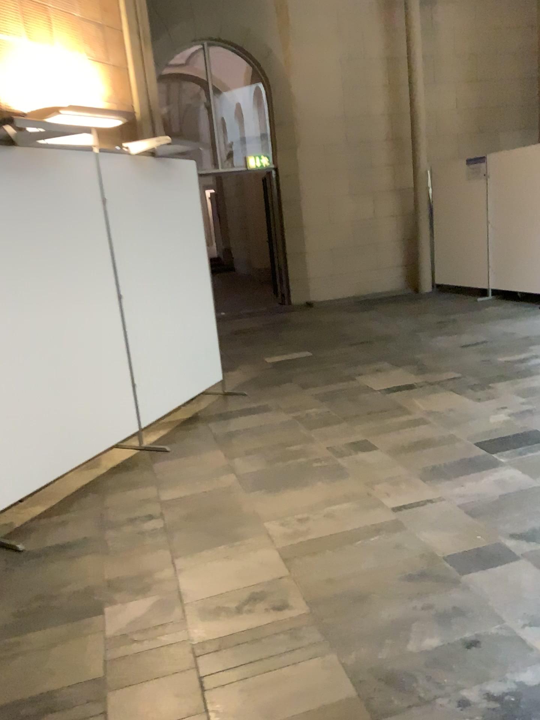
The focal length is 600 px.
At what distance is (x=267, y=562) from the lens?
2582mm

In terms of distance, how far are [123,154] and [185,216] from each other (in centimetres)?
78

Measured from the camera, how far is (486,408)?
13.6 feet

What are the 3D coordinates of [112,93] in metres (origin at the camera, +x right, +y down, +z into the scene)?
(-1.12, -1.86, 4.21)

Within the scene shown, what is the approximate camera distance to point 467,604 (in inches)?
85.7

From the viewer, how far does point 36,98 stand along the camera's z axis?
3.59 metres

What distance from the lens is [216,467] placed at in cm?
364

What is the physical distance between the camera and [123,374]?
154 inches

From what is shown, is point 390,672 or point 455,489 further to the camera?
point 455,489

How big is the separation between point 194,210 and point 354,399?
1.94m

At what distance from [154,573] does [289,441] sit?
1506mm

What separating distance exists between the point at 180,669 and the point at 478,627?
40.5 inches

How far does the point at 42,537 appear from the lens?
3002 mm

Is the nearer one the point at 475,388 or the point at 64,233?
the point at 64,233

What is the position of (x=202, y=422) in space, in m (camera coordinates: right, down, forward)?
(-0.51, 0.47, 4.44)

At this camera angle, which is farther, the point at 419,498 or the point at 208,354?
the point at 208,354

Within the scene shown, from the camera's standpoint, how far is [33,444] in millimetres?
3227

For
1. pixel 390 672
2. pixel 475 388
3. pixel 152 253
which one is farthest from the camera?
pixel 475 388

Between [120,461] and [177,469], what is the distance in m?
0.45

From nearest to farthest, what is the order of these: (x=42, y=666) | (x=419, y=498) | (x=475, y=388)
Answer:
1. (x=42, y=666)
2. (x=419, y=498)
3. (x=475, y=388)

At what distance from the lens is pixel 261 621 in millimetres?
2213

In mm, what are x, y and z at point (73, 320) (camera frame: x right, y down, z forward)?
(-1156, -218, 3494)

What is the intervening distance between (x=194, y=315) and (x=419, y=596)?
3.04m
